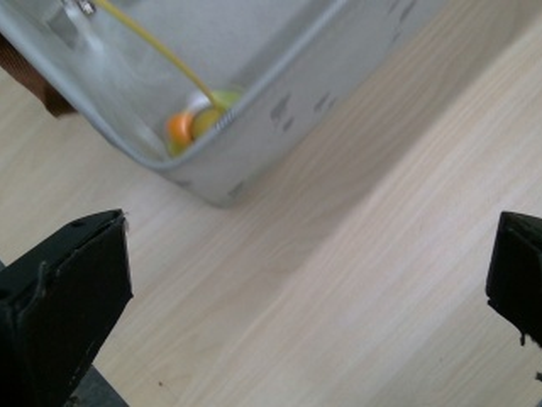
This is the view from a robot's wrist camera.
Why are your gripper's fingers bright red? They aren't red; they're black.
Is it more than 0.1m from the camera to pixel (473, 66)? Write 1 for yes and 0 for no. 1
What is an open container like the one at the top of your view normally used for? It is normally used for holding, storing or carrying things.
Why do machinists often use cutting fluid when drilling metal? It cools and lubricates the drill bit, which reduces wear and helps it cut cleanly.
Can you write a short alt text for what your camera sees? A robot gripper hovers over a pale wood-grain surface beside a grey container with a few colourful items inside.
